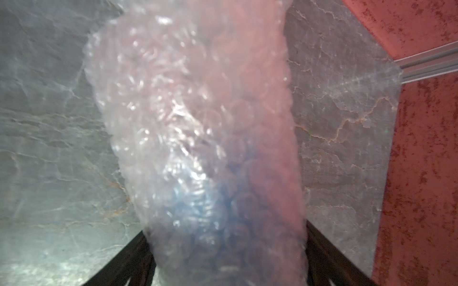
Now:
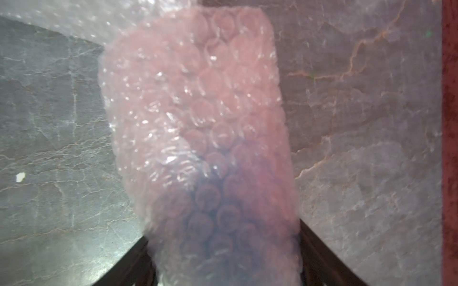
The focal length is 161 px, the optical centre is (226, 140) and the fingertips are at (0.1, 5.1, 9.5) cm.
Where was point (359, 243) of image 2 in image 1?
out of view
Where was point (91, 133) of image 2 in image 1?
[88, 110]
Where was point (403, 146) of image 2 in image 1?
[356, 213]
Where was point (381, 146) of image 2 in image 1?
[342, 209]
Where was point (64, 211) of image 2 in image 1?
[11, 194]
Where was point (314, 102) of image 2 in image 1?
[306, 155]
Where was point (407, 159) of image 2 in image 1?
[357, 224]
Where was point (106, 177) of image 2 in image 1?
[87, 166]
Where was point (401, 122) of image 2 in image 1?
[359, 192]
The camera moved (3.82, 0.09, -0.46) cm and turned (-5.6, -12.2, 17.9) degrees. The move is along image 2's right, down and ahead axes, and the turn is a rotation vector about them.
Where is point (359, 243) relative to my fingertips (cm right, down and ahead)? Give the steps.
Match in image 1: out of view, so can't triangulate
Depth by eye ≈ 18.4 cm
Right of the camera ≈ 15.3 cm
Down from the camera ≈ 11.1 cm
Offset = (right, down, depth) - fingertips = (15.3, 11.1, 18.4) - (0.1, 5.1, 9.5) = (15.2, 6.0, 8.9) cm
Between the fingers? no
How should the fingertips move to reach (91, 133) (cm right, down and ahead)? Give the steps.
Match in image 1: (88, 110)
Lens distortion: small
Corrected for the turn = (88, 110) rotated by (5.6, 12.2, -17.9) degrees = (133, 133)
Shift in x = 133 - 91 = 42 px
Pixels from centre = 133 - 226 = -93 px
Depth = (focal length × move right - pixels from centre × move ahead) / shift = (161 × 3.82 - (-93) × (-0.46)) / 42 = (615.02 - 42.78) / 42 = 572.24 / 42 = 13.6 cm
Right of the camera = (x - centre x) × depth / focal length = (91 - 226) × 13.6 / 161 = -11.4 cm
Down from the camera = (y - centre y) × depth / focal length = (133 - 140) × 13.6 / 161 = -0.6 cm
Offset = (right, down, depth) - fingertips = (-11.4, -0.6, 13.6) - (0.1, 5.1, 9.5) = (-11.5, -5.7, 4.1) cm
Between the fingers? no
